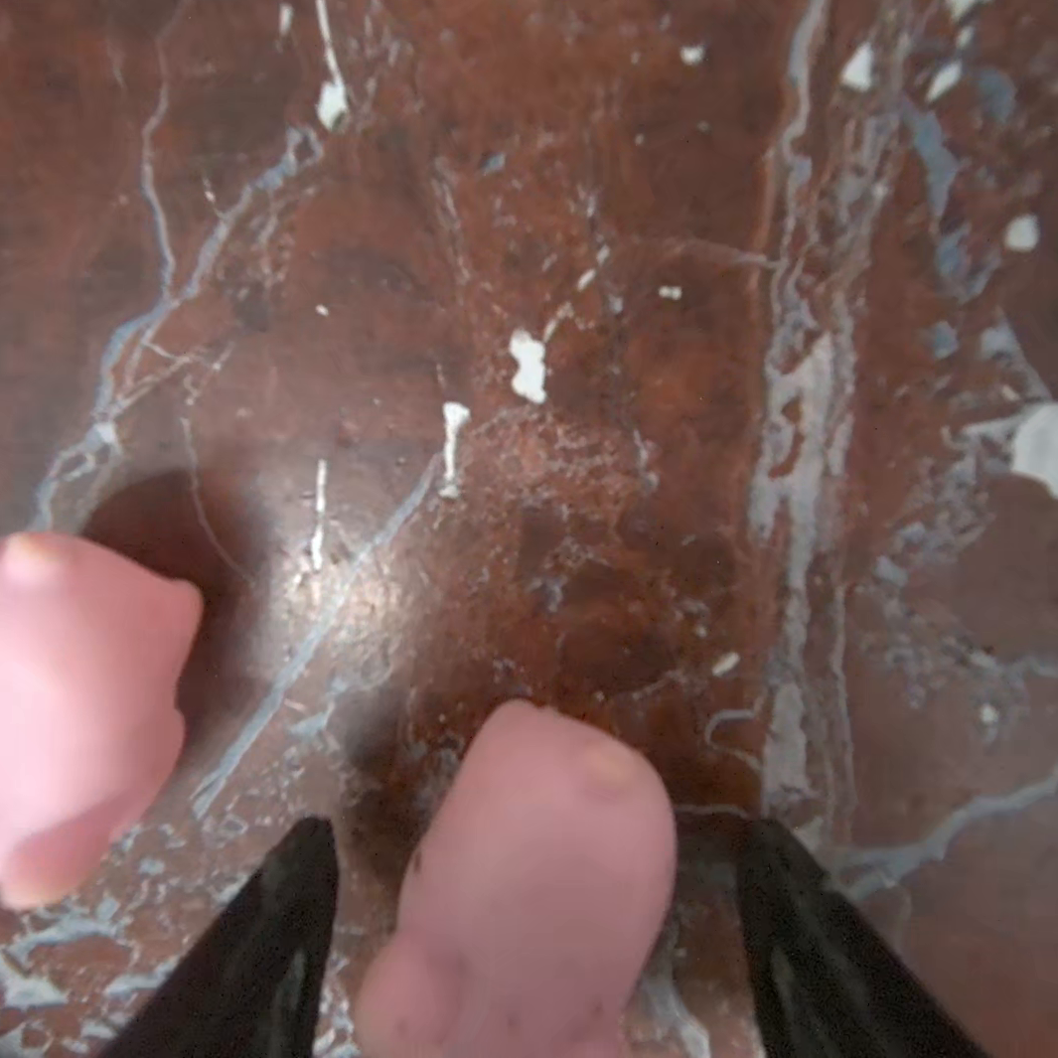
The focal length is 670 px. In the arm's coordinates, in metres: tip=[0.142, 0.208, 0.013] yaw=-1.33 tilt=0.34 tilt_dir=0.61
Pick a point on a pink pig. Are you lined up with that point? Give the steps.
Pink pig: pixel (20, 762)
Where the gripper would land: (520, 850)
Gap right in the image ≈ -0.056 m
Gap up in the image ≈ 0.020 m
Image right, in the arm's axes = (cos(yaw), sin(yaw)) = (cos(-1.33), sin(-1.33)) = (0.238, -0.971)
Image up, in the arm's axes = (-sin(yaw), cos(yaw)) = (0.971, 0.238)
Move = gap right × image right + gap up × image up = -0.056 × (0.238, -0.971) + 0.020 × (0.971, 0.238) = (0.006, 0.059) m
New position = tip + move = (0.142, 0.208) + (0.006, 0.059) = (0.148, 0.267) m
Distance to move = √(0.006² + 0.059²) = 0.059 m
Lined up (within 0.02 m)? 0.059 ≥ 0.02, so no
